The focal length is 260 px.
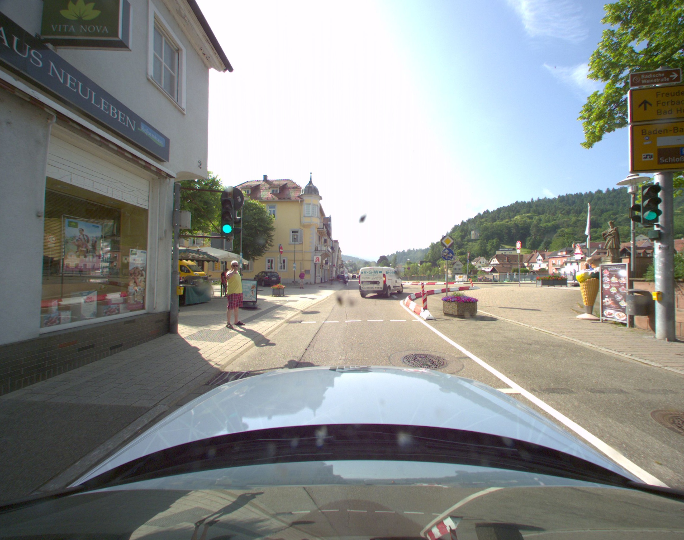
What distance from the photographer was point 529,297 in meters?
12.4

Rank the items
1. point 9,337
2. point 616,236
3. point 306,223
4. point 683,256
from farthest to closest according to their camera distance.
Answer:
1. point 306,223
2. point 616,236
3. point 683,256
4. point 9,337

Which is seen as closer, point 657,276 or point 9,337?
point 9,337

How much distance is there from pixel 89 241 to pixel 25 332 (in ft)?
6.25

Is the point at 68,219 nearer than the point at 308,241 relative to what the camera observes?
Yes

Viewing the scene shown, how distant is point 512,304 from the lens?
10.9m

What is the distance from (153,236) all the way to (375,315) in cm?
651

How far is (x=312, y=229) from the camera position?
31749 mm

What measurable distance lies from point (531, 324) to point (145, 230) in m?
10.0

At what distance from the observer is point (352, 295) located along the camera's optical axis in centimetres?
1648

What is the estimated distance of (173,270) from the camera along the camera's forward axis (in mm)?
5836

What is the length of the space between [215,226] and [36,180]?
2.90 meters

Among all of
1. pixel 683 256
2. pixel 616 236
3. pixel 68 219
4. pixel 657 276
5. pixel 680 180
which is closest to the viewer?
pixel 68 219

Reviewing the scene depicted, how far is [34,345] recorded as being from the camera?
3.29 meters

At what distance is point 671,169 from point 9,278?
11792mm

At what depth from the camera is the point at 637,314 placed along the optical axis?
6.63m

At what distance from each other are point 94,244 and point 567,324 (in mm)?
11320

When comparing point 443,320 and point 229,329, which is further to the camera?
point 443,320

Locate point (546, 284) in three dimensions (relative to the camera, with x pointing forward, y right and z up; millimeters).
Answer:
(17675, 13800, -1092)

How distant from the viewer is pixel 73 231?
4.30 meters

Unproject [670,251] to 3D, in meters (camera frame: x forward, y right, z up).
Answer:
(6.71, 8.48, 0.44)

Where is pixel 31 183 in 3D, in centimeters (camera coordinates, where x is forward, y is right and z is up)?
(330, -407, 108)

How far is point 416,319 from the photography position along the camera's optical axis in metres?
8.08
